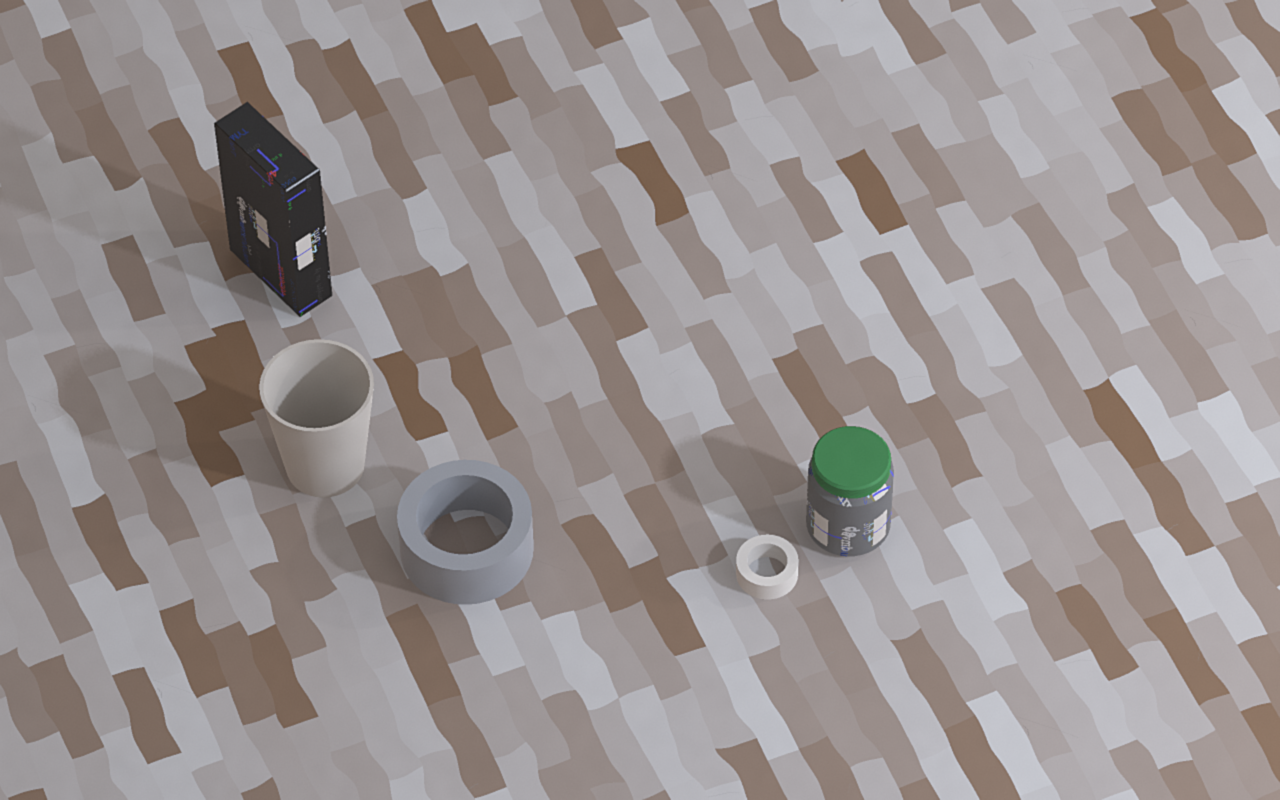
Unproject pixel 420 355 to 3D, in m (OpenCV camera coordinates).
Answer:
(-0.179, -0.036, 3.790)

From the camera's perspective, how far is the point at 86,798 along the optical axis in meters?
3.542

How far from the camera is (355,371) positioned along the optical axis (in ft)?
12.037

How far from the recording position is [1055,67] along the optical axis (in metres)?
3.967

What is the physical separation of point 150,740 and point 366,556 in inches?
9.23

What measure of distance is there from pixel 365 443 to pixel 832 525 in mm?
377

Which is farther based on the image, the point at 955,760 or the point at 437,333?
the point at 437,333

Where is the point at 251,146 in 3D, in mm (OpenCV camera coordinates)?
(-311, -203, 3707)

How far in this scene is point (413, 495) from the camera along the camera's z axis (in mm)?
3649

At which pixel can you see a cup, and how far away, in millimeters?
(319,414), 3722 millimeters

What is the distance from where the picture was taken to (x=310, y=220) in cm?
373.1

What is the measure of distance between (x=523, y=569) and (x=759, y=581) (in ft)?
0.612

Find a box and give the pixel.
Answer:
(274, 208)

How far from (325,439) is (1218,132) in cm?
83.4

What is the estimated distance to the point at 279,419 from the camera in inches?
142.45

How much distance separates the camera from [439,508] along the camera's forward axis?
12.089 feet

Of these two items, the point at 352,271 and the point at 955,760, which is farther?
the point at 352,271

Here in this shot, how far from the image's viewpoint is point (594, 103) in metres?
3.947

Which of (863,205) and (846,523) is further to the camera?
(863,205)
